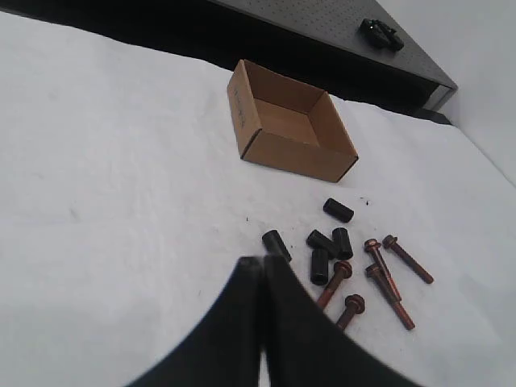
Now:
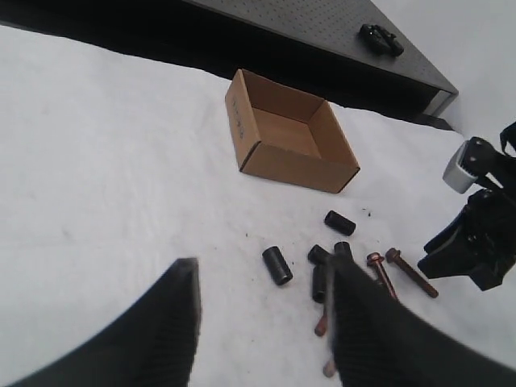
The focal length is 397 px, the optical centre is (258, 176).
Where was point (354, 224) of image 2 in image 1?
[352, 211]
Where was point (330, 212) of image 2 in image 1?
[329, 199]
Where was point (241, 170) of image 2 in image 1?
[242, 157]
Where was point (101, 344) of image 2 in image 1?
on the gripper
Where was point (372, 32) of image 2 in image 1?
[372, 27]
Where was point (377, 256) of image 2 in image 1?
[374, 242]
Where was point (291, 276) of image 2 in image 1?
[290, 259]
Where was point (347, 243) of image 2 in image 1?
[344, 230]
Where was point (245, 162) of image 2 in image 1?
[246, 149]
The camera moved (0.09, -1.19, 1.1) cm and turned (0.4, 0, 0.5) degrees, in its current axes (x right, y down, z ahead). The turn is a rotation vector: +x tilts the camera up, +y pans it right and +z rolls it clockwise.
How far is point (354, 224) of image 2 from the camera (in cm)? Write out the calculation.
Same point in image 1: (352, 211)
Lens distortion: small
With the camera's turn undone = (352, 211) rotated by (-0.4, 0, -0.5) degrees = (352, 213)
Disparity in y = 213 - 224 = -11 px
Pixels from centre = 213 - 176 = 37 px
Depth = (focal length × move down - pixels from centre × move ahead) / disparity = (397 × (-1.19) - 37 × 1.1) / (-11) = (-472.43 - 40.7) / (-11) = -513.13 / (-11) = 46.6 cm
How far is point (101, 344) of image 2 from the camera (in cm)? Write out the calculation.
Same point in image 1: it moves with the camera, so can't triangulate
Depth ≈ 7.4 cm
